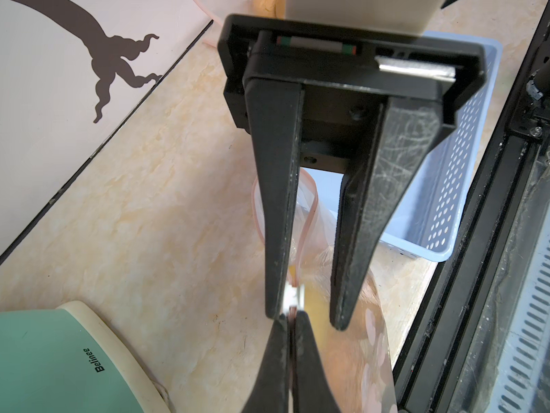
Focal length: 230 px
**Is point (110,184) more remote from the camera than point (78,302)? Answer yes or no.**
Yes

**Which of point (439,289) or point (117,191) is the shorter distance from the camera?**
point (439,289)

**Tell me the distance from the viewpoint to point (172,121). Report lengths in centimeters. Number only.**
53.7

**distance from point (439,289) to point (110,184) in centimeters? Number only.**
63.5

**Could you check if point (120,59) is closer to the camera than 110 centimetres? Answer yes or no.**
Yes

